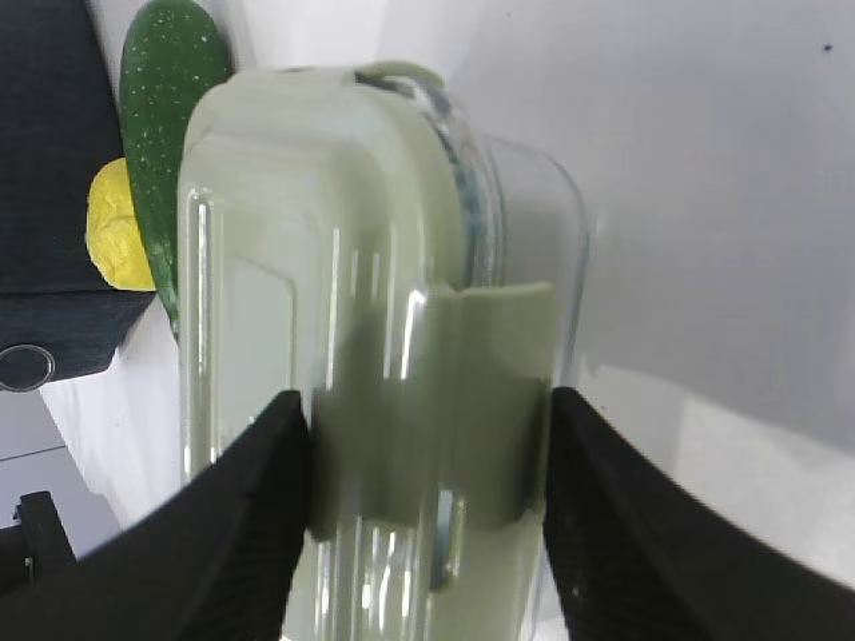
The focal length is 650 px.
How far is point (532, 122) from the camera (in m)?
0.147
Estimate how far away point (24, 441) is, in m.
1.511
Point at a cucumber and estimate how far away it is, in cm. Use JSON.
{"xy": [177, 52], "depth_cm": 24.6}
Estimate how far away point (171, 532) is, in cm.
7.5
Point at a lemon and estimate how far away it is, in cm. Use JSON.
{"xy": [114, 243], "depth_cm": 27.6}
